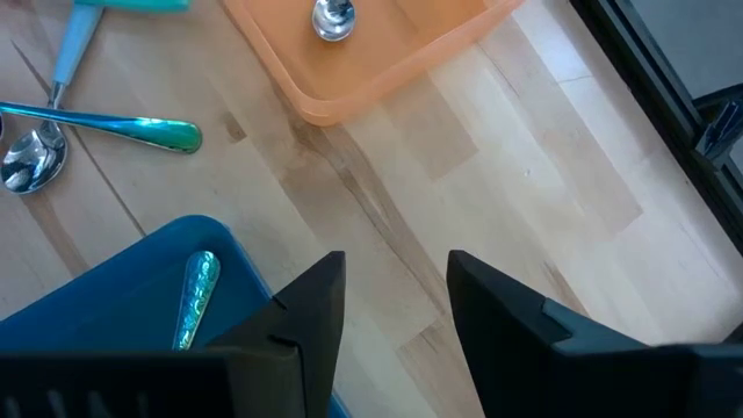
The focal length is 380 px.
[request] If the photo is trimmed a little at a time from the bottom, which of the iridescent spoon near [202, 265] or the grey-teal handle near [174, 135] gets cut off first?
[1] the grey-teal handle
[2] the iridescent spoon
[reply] [2] the iridescent spoon
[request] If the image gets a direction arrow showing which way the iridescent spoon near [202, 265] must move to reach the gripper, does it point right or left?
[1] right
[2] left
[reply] [1] right
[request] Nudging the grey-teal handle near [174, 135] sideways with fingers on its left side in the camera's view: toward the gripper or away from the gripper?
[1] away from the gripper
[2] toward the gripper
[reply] [2] toward the gripper
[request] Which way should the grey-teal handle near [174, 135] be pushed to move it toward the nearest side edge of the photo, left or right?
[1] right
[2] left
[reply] [2] left
